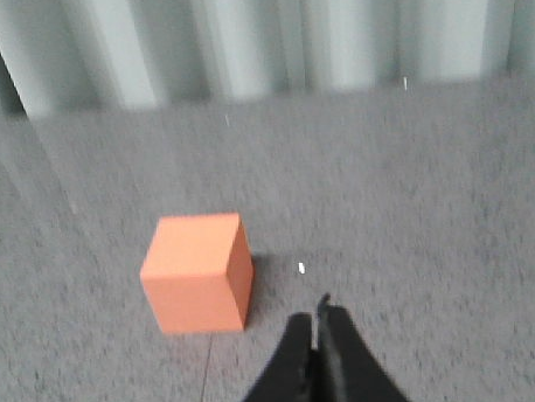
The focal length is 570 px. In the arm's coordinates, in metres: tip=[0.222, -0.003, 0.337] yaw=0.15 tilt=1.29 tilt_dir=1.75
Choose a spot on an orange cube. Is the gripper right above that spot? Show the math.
Orange cube: pixel (196, 272)
Where the gripper would land: below the picture
Offset right in the picture ≈ -0.095 m
Offset up in the picture ≈ 0.201 m
Picture right, in the arm's axes = (cos(yaw), sin(yaw)) = (cos(0.15), sin(0.15)) = (0.989, 0.149)
Picture up, in the arm's axes = (-sin(yaw), cos(yaw)) = (-0.149, 0.989)
Move = offset right * picture right + offset up * picture up = -0.095 * (0.989, 0.149) + 0.201 * (-0.149, 0.989) = (-0.124, 0.185) m
New position = tip + move = (0.222, -0.003) + (-0.124, 0.185) = (0.098, 0.182) m
Length of the move = sqrt((-0.124)^2 + 0.185^2) = 0.223 m
Lined up (within 0.02 m)? 0.223 >= 0.02, so no
